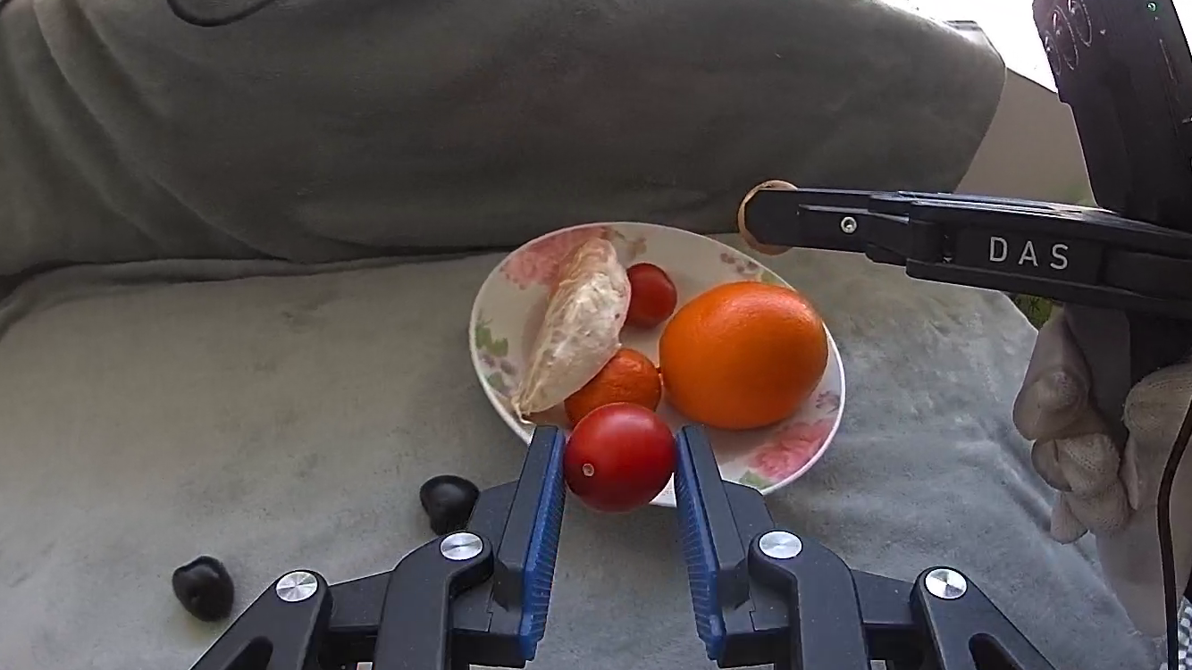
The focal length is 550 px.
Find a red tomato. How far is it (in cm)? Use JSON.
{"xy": [618, 462], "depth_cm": 11.1}
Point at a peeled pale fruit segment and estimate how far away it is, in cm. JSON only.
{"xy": [578, 337], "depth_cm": 20.5}
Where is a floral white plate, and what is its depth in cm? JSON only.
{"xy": [767, 457], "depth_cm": 22.1}
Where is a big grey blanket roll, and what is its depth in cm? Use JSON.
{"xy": [484, 79], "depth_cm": 24.9}
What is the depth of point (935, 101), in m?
0.376
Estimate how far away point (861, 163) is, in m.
0.401
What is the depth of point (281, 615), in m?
0.057
